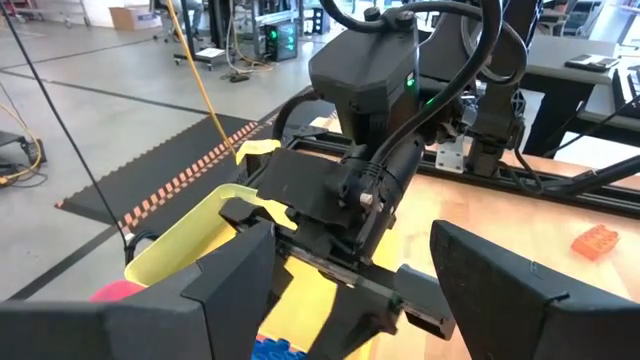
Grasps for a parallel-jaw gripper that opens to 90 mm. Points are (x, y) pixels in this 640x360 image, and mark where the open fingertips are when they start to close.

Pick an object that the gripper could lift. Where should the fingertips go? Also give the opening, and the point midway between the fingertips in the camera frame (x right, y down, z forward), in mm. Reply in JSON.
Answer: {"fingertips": [[575, 233], [615, 257]], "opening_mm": 54, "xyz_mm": [399, 91, 469]}

